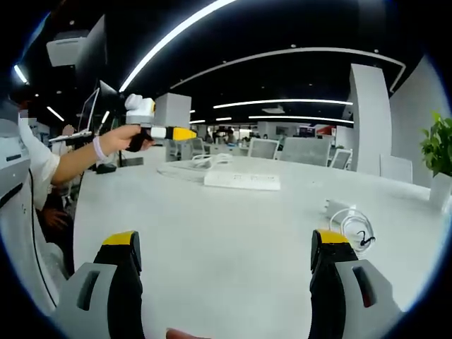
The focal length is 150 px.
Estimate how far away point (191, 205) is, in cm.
27.6
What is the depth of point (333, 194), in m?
0.341
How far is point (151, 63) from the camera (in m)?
2.643
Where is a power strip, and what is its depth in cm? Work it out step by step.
Location: (219, 179)
Edge pixels: (204, 178), (279, 183)
Span in pixels = sqrt((279 - 204)**2 + (183 - 178)**2) = 75 px
True span ~ 20.7 cm
Depth = focal length * true span / span in pixels = 150 * 20.7 / 75 = 41.4 cm
